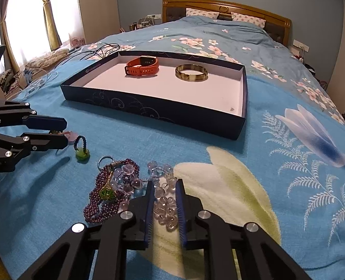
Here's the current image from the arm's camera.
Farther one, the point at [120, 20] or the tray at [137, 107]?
point at [120, 20]
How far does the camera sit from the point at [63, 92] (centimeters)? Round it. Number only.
23
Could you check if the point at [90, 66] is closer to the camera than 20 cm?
No
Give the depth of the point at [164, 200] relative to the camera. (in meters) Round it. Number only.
0.12
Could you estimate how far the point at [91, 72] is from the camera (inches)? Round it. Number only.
11
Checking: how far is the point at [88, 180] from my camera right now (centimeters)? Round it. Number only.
13
